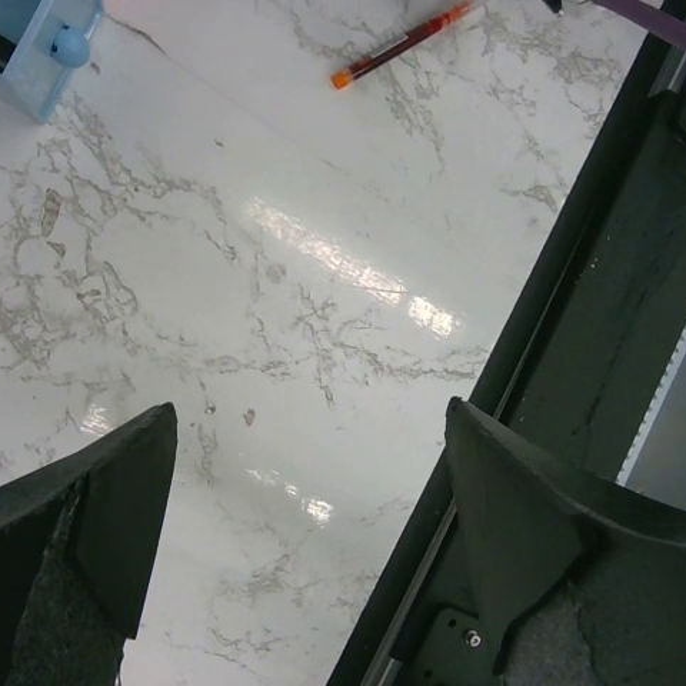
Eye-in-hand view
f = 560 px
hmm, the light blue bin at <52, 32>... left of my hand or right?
left
